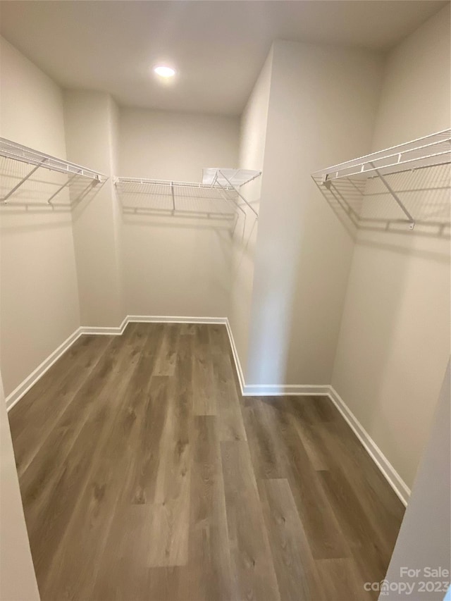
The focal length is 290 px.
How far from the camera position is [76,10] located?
5.23 ft

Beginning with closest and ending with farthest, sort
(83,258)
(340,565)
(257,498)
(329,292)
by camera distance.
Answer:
(340,565), (257,498), (329,292), (83,258)

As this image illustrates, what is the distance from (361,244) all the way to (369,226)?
142mm

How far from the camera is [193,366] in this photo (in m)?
2.81

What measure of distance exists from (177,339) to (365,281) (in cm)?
211

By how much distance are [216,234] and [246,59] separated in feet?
5.88

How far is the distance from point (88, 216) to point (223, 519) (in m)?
2.87

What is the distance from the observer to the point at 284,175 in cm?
197

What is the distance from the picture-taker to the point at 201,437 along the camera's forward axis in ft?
6.36

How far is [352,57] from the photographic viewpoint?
6.00ft

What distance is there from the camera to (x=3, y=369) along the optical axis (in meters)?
2.09

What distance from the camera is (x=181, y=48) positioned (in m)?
1.90

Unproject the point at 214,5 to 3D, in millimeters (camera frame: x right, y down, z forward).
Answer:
(-55, -1497, 1480)

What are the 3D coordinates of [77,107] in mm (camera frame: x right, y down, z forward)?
(-1394, -1823, 2756)

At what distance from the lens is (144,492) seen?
1.54 metres

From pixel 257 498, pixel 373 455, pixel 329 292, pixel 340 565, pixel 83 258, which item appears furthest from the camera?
pixel 83 258

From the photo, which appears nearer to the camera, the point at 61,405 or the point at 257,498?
the point at 257,498

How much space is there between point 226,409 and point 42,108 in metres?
2.85

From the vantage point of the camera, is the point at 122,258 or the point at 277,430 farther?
the point at 122,258

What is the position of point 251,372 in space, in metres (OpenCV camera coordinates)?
(0.21, 0.59, 2.38)

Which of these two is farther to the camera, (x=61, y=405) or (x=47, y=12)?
(x=61, y=405)

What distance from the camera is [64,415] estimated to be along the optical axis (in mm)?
2074

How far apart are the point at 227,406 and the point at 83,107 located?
9.89 feet
